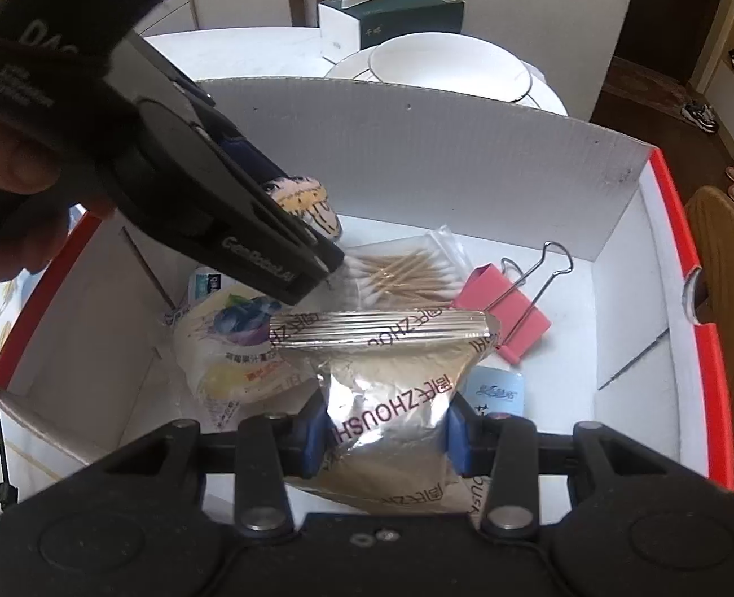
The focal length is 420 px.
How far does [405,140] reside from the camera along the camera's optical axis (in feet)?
0.760

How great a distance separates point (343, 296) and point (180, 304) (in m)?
0.118

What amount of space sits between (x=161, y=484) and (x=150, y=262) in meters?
0.192

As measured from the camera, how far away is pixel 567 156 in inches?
8.24

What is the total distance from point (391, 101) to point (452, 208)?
8.4cm

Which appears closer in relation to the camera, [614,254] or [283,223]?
[283,223]

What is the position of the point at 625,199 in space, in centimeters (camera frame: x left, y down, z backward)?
(-15.7, -6.1, -21.7)

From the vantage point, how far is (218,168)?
4.64 inches

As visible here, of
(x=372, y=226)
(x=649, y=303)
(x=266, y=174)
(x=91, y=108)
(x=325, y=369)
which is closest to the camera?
(x=91, y=108)

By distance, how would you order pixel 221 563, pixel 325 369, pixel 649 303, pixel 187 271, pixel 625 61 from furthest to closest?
pixel 625 61 → pixel 187 271 → pixel 649 303 → pixel 325 369 → pixel 221 563

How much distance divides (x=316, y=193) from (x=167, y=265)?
105mm

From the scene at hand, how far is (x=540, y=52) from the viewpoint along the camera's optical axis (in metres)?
0.968

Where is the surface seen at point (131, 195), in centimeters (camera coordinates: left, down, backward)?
(5.9, -2.6, -9.1)

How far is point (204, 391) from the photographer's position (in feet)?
0.560

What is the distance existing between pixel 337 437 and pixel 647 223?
192 millimetres

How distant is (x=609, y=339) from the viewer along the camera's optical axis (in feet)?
0.723

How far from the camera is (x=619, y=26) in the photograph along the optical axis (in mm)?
808

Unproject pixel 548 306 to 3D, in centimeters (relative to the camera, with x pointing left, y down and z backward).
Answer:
(-11.6, 0.5, -25.4)

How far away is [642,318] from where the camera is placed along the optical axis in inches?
7.11

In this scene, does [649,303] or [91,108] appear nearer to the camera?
[91,108]

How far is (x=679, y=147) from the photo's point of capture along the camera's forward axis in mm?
1602

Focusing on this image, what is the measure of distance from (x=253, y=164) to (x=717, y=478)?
0.825 feet

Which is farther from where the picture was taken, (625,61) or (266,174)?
(625,61)
